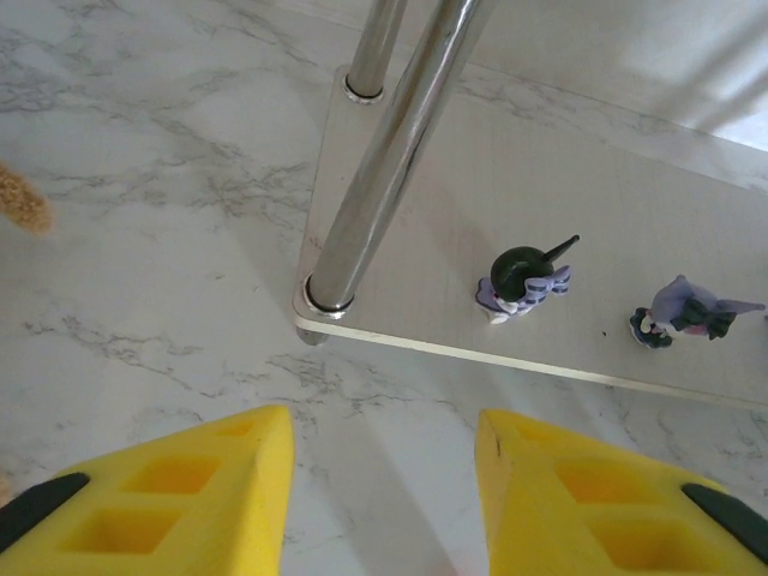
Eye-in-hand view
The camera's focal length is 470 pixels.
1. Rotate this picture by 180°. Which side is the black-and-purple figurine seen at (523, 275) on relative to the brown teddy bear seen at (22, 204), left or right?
Left.
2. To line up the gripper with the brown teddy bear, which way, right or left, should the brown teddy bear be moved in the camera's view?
Right.
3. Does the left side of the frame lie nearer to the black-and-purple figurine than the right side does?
No.
